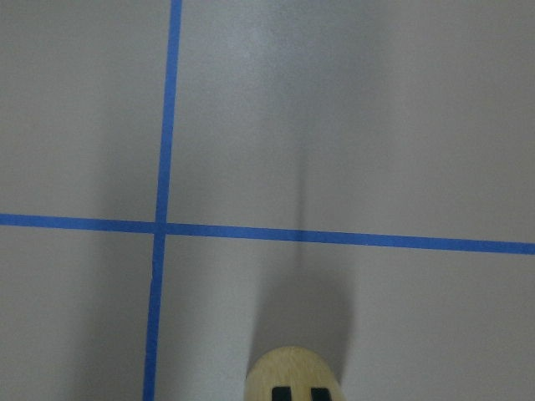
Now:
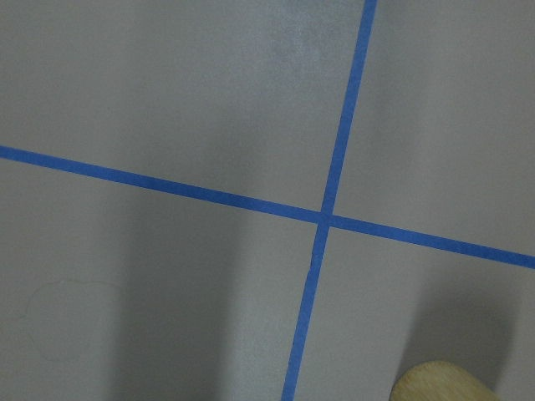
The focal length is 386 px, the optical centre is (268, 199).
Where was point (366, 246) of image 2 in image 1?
[202, 248]
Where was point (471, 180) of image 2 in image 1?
[291, 171]
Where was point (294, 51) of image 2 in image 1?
[110, 77]
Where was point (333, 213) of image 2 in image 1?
[167, 221]
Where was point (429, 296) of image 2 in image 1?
[268, 286]
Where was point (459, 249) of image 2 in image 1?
[289, 237]
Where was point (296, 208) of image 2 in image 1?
[131, 222]
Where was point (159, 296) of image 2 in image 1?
[14, 324]
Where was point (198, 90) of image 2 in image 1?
[26, 126]
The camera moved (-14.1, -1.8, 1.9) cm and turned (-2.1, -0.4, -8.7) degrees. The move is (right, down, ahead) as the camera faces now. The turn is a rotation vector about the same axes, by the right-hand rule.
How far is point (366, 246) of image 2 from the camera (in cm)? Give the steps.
Match in image 1: (202, 248)
Lens distortion: small
With the camera's turn undone = (202, 248) rotated by (2.1, 0.4, 8.7) degrees = (199, 223)
Shift in x = 199 - 366 = -167 px
Pixels from centre = 199 - 268 = -69 px
Depth = (focal length × move right - pixels from centre × move ahead) / shift = (386 × (-14.1) - (-69) × 1.9) / (-167) = (-5442.6 - (-131.1)) / (-167) = -5311.5 / (-167) = 31.8 cm
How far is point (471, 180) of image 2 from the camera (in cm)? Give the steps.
Match in image 1: (291, 171)
Lens distortion: small
With the camera's turn undone = (291, 171) rotated by (2.1, 0.4, 8.7) degrees = (299, 161)
Shift in x = 299 - 471 = -172 px
Pixels from centre = 299 - 268 = 31 px
Depth = (focal length × move right - pixels from centre × move ahead) / shift = (386 × (-14.1) - 31 × 1.9) / (-172) = (-5442.6 - 58.9) / (-172) = -5501.5 / (-172) = 32.0 cm
